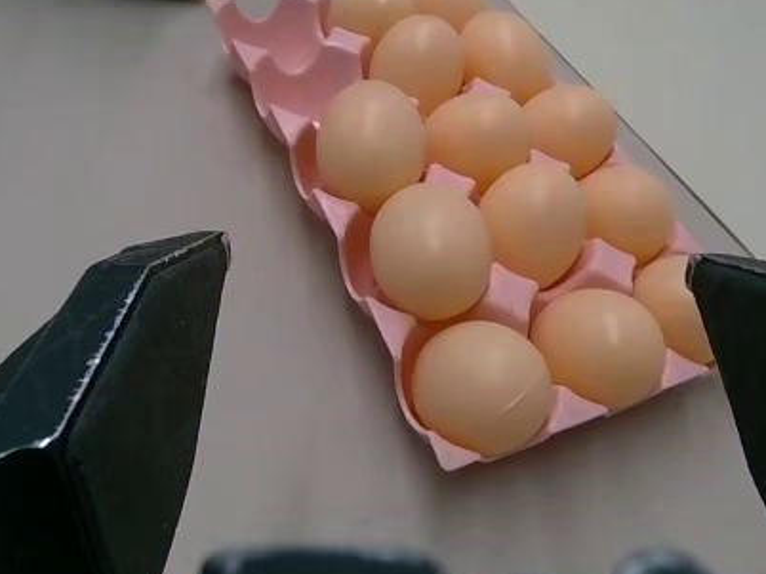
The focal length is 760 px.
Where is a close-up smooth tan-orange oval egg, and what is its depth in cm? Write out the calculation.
Location: (599, 340)
Edges: (538, 317), (662, 371)
Size in the image = sqrt((662 - 538)**2 + (371 - 317)**2) = 135 px
Real size ~ 4.1 cm
Depth = focal length * real size / size in the image = 760 * 4.1 / 135 = 23.1 cm
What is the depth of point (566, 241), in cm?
26.1
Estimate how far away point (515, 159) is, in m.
0.282
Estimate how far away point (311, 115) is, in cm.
31.6
